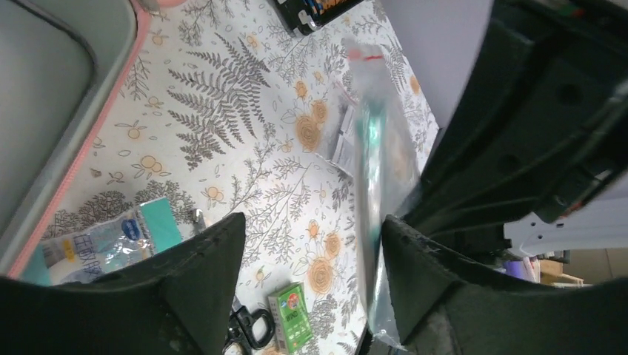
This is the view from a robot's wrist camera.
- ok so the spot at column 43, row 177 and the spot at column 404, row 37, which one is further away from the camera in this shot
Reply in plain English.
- Checking the spot at column 43, row 177 against the spot at column 404, row 37, the farther from the camera turns out to be the spot at column 404, row 37.
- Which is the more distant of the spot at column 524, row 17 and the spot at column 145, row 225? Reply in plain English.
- As for the spot at column 524, row 17 and the spot at column 145, row 225, the farther away is the spot at column 145, row 225.
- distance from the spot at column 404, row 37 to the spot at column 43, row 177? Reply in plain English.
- The spot at column 404, row 37 and the spot at column 43, row 177 sit about 0.638 metres from each other.
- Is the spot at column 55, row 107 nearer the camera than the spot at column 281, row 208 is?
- Yes.
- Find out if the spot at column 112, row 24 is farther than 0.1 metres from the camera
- Yes.
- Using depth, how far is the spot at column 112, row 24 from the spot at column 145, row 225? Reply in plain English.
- In the real scene, the spot at column 112, row 24 and the spot at column 145, row 225 are separated by 0.131 metres, point to point.
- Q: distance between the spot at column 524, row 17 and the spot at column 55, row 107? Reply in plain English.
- Measured point to point, the spot at column 524, row 17 and the spot at column 55, row 107 are 0.263 metres apart.
